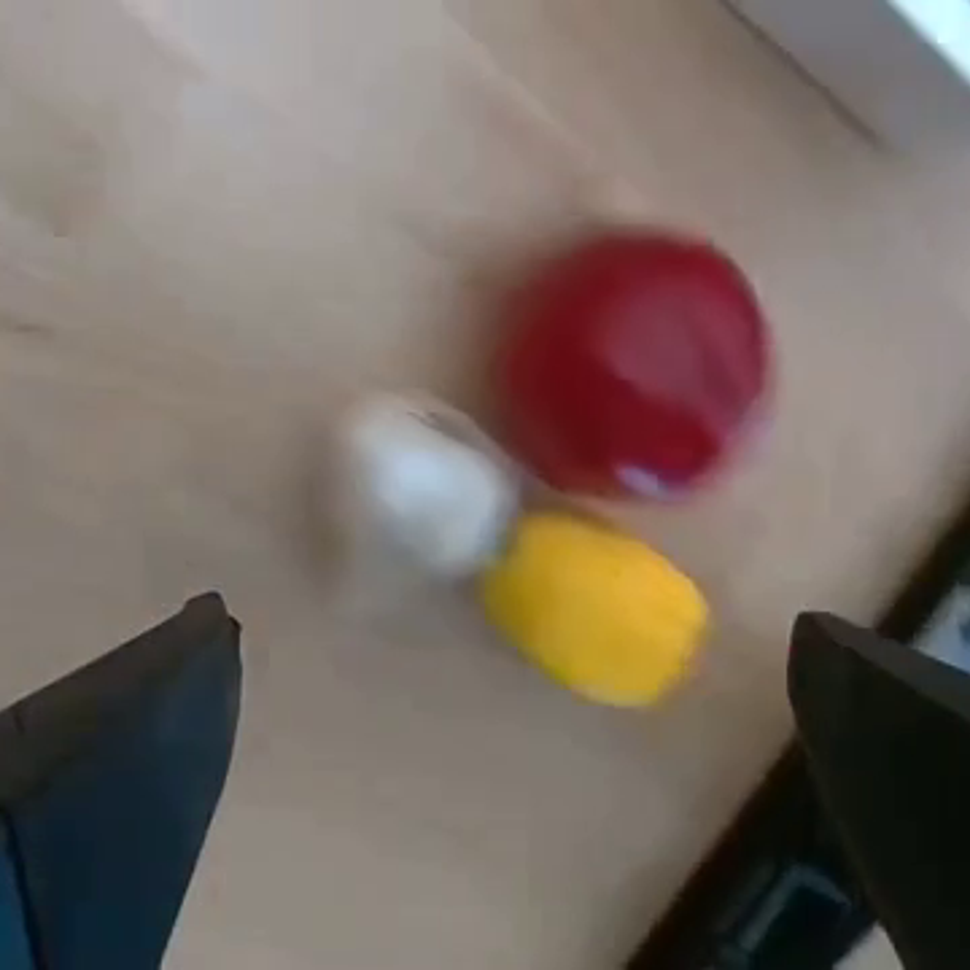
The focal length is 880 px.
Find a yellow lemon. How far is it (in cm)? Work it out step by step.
Position in the image: (599, 610)
Endpoints: (548, 673), (638, 542)
Size in pixels = √((638 - 548)² + (673 - 542)²) = 159 px
Physical size ≈ 4.1 cm
Distance from the camera = focal length × physical size / size in pixels = 880 × 4.1 / 159 = 22.7 cm
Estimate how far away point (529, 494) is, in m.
0.235
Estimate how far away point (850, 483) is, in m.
0.294
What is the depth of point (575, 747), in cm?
28.6
